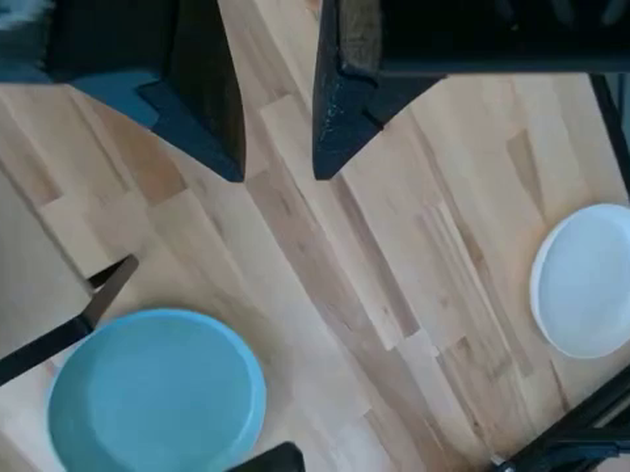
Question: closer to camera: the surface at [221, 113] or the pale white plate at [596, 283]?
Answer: The surface at [221, 113]

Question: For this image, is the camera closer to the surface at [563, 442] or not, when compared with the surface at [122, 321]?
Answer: No

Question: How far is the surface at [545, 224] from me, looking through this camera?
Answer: About 49.1 centimeters

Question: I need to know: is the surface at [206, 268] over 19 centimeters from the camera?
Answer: Yes

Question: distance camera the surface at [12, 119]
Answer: About 34.2 centimeters

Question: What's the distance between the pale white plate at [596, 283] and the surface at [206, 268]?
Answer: About 46.8 centimeters

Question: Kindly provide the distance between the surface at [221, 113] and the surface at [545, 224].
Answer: About 49.9 centimeters

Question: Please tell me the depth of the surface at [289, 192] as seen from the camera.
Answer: About 40.8 centimeters

